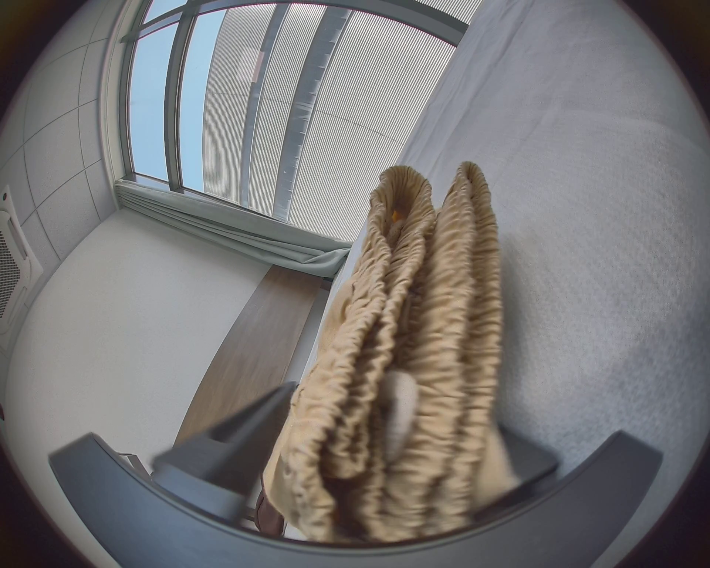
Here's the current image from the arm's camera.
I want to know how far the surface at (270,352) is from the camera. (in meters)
0.955
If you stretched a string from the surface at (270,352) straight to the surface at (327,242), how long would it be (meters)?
0.728
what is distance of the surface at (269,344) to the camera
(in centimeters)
98.3
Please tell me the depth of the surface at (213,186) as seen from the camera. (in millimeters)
1102
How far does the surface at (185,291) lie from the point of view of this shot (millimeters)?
1008
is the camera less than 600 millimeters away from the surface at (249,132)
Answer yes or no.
no
